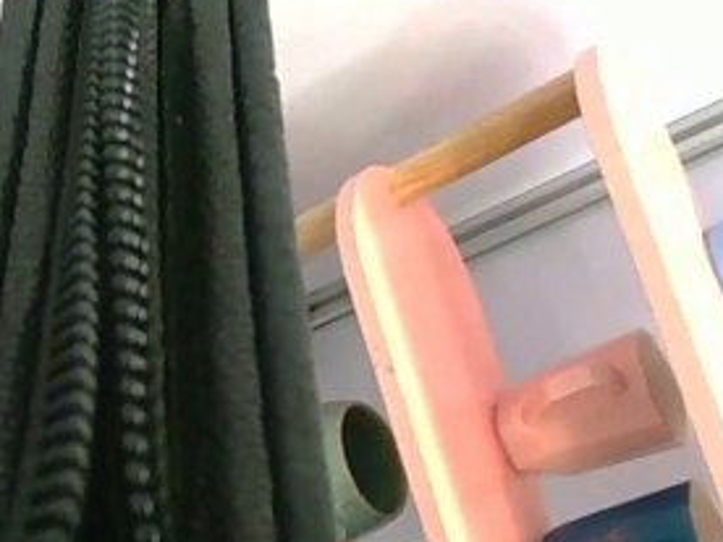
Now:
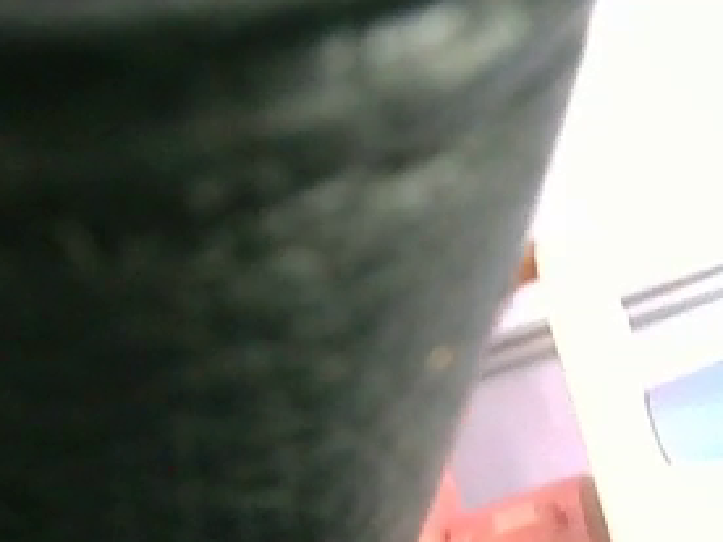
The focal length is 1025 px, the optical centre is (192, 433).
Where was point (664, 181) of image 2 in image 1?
out of view
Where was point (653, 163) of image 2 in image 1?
out of view
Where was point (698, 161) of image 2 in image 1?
out of view
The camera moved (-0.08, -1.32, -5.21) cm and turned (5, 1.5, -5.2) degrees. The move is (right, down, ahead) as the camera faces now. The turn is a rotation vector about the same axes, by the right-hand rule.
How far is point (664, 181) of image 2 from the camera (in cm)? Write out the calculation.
In image 1: out of view, so can't triangulate
Depth by eye ≈ 77.8 cm
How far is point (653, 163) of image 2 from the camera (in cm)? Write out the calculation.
In image 1: out of view, so can't triangulate
Depth by eye ≈ 76.1 cm
